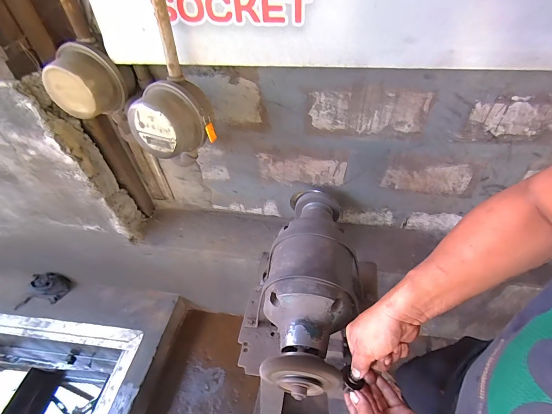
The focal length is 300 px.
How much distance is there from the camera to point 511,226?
1.187 ft

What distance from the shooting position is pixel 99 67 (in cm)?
78.9

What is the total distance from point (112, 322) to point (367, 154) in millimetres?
1292

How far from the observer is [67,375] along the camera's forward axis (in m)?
1.380

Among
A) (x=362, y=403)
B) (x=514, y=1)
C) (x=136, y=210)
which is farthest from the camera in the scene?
(x=136, y=210)

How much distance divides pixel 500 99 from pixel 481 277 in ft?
1.991

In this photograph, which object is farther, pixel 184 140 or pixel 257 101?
pixel 257 101

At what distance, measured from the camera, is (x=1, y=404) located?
53.38 inches

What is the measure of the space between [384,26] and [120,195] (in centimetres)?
95.4

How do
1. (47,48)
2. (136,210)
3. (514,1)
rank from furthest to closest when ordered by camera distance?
(136,210) → (47,48) → (514,1)

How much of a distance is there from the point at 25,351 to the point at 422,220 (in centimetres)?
192.8

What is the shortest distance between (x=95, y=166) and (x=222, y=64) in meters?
0.528

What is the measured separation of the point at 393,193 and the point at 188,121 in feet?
2.270

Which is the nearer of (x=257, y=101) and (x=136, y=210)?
(x=257, y=101)

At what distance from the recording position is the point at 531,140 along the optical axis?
802mm

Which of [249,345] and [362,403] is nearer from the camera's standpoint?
[362,403]

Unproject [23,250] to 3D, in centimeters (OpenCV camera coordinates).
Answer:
(-107.9, 19.1, 138.6)

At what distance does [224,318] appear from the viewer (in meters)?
1.481

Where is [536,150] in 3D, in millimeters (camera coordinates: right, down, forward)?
(740, -158, 818)

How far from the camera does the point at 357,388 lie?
45.0 cm

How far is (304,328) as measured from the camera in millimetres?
482

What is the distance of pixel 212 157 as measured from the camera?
1064 mm

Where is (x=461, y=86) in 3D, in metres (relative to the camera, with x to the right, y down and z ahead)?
(0.471, -0.304, 0.749)
